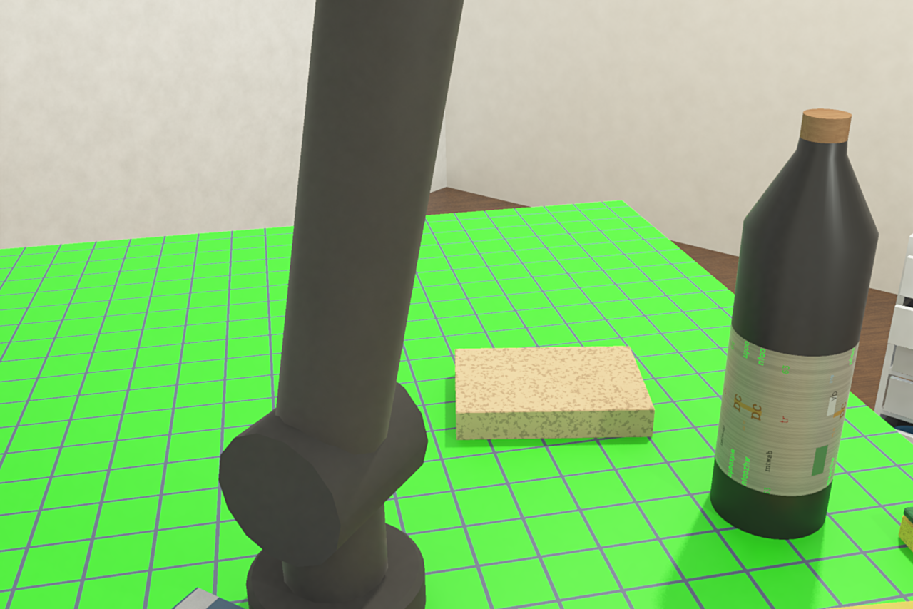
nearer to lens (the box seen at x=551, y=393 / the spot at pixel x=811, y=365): the spot at pixel x=811, y=365
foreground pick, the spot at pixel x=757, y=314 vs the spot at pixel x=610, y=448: the spot at pixel x=757, y=314
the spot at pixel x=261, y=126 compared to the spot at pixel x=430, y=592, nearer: the spot at pixel x=430, y=592
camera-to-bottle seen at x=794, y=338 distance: 62.6 cm
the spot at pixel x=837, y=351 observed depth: 63.0 cm
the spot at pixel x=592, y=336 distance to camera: 100.5 cm
